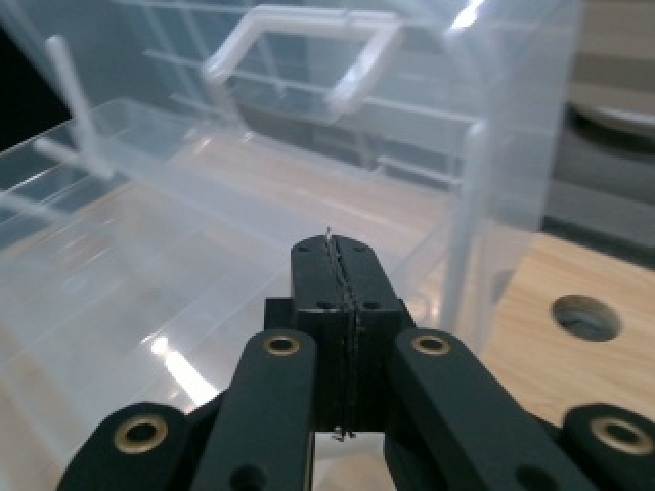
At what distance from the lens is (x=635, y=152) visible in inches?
64.30

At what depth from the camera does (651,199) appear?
4.683 ft

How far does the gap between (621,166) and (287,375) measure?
1.82 meters

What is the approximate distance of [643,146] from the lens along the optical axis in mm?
1656

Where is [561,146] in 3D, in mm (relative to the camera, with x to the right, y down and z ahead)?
(857, -366, 1705)

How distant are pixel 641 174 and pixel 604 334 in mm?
1441

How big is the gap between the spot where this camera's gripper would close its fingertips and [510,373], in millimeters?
283

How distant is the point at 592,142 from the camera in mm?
1707

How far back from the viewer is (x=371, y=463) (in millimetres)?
297

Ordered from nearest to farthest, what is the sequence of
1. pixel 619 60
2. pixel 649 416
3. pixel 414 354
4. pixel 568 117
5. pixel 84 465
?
pixel 84 465 → pixel 414 354 → pixel 649 416 → pixel 619 60 → pixel 568 117

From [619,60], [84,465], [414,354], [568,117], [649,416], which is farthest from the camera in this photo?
[568,117]

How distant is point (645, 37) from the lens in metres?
1.10

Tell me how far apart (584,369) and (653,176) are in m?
1.49

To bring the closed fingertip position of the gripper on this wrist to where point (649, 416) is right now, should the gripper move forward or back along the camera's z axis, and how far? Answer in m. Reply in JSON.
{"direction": "forward", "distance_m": 0.201}

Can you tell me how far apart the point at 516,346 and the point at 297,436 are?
1.142 ft

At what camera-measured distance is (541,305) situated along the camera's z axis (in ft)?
1.28

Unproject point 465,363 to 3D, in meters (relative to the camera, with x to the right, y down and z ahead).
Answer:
(0.021, 0.018, 0.070)

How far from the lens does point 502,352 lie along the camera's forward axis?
1.176 feet

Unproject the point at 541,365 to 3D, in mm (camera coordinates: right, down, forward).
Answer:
(160, 90, 348)

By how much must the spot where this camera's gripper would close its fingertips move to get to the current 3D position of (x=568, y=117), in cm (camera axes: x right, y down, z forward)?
(96.3, -52.2, 175.4)

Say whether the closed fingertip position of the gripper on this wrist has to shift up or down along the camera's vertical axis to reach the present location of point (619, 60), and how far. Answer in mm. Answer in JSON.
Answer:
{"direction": "up", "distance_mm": 467}

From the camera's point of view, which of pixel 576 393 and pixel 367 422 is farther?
pixel 576 393

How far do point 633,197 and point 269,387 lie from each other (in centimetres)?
167.9

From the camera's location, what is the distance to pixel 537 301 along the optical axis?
1.298 feet

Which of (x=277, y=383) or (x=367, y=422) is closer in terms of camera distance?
(x=277, y=383)

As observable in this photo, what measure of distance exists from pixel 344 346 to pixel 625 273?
41.9 centimetres

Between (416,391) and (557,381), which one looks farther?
(557,381)
